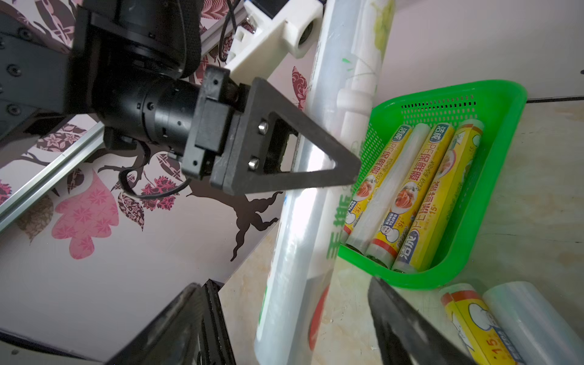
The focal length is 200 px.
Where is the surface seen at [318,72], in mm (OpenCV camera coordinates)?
(23, -65, 140)

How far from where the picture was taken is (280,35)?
0.488 feet

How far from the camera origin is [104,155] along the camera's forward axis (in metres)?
0.443

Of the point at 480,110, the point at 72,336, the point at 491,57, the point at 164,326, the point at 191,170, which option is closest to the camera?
the point at 164,326

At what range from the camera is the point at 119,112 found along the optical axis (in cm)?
15.7

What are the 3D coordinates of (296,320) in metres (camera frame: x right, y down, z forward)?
(0.008, 0.093, 0.140)

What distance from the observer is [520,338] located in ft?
0.648

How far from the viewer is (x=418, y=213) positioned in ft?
1.079

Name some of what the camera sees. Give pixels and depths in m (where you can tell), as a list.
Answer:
- yellow roll (473, 325): 0.217 m
- clear roll (531, 316)
- basket (493, 158): 0.266 m

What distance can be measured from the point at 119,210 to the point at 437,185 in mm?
653

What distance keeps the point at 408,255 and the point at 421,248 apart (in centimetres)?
2.0

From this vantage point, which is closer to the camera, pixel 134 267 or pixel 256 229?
pixel 134 267

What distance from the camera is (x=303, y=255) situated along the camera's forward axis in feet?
0.448

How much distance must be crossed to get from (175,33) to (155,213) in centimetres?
46.8

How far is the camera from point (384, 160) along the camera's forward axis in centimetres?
44.8

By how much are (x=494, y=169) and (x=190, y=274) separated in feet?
2.225

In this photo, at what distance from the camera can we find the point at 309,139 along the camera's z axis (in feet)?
0.404
